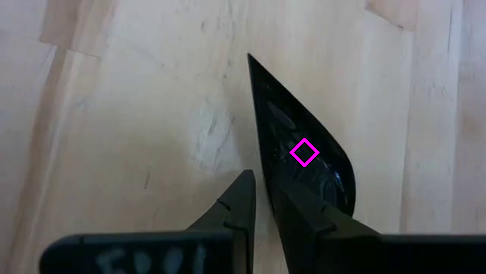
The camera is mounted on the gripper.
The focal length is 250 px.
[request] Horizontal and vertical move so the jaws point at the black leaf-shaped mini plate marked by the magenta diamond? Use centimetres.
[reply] Correction is 1.8 cm to the right and 0.9 cm up.
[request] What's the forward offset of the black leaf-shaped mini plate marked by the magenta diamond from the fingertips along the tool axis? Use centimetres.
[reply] About 1.1 cm along the axis.
